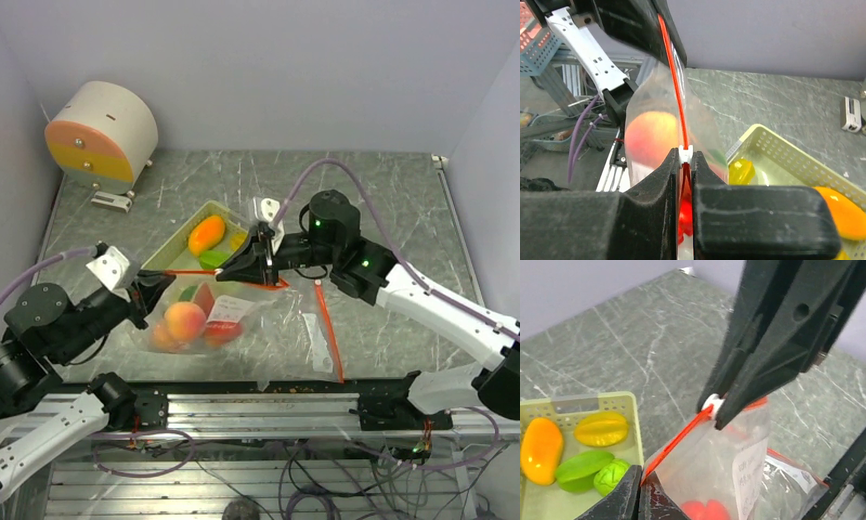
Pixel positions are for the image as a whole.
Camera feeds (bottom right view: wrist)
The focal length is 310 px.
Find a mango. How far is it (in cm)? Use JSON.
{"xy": [540, 451], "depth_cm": 50.1}
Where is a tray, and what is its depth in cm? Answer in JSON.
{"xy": [574, 405], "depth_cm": 54.0}
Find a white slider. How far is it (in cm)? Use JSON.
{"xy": [711, 405], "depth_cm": 19.4}
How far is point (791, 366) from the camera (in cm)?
21.2
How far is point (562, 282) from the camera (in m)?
0.733
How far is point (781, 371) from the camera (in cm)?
21.3
